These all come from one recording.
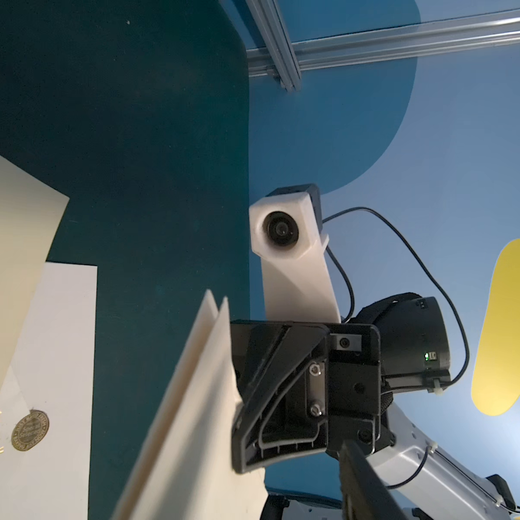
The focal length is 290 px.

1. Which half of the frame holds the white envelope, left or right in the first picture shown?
left
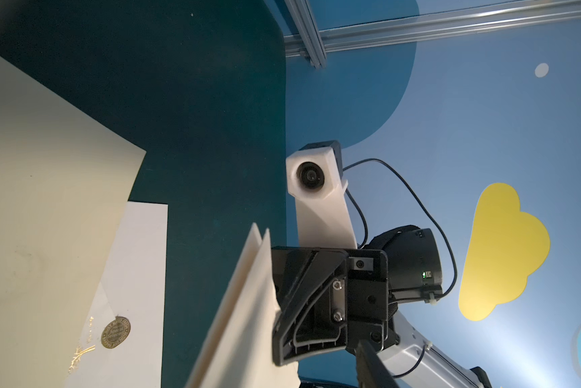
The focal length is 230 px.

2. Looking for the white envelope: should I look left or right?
left
